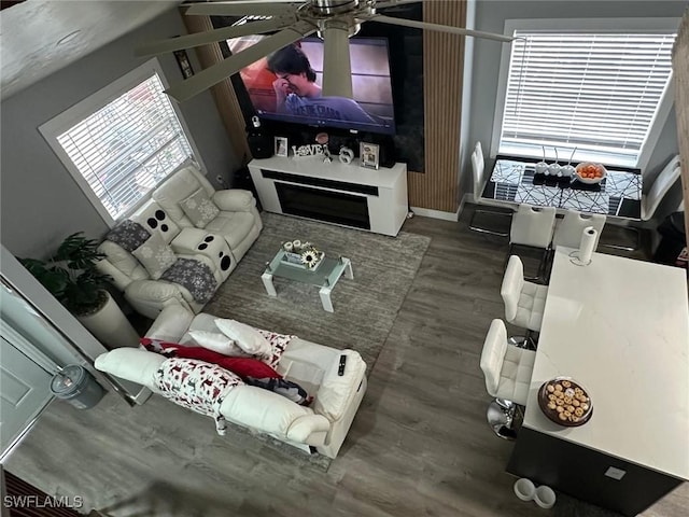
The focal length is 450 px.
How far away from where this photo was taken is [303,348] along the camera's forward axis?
132 inches

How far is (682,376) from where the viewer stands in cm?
237

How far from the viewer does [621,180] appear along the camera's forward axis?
12.7 feet

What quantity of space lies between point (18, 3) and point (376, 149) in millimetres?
3220

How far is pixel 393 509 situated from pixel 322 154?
129 inches

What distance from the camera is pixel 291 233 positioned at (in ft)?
16.1

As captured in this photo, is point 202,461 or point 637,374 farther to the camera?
point 202,461

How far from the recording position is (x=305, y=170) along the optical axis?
4.55 meters

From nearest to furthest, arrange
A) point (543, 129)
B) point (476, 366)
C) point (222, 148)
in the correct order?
point (476, 366)
point (543, 129)
point (222, 148)

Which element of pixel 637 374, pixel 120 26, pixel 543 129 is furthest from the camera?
pixel 543 129

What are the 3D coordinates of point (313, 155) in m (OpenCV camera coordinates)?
(-0.32, -1.07, 4.65)

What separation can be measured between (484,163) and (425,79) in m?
1.20

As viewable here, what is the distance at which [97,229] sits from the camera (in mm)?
3910

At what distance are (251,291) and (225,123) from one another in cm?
203

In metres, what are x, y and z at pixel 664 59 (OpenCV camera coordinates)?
(2.42, -1.50, 3.37)

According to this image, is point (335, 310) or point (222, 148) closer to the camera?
point (335, 310)

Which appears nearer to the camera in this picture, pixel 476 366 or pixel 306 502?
pixel 306 502

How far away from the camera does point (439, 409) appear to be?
3262 mm

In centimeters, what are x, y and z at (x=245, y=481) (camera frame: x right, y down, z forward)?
(-68, 155, 308)

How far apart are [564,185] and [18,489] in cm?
426

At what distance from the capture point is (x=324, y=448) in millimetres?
2924

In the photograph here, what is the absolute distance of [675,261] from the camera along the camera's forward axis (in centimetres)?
374

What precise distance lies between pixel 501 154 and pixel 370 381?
255 centimetres
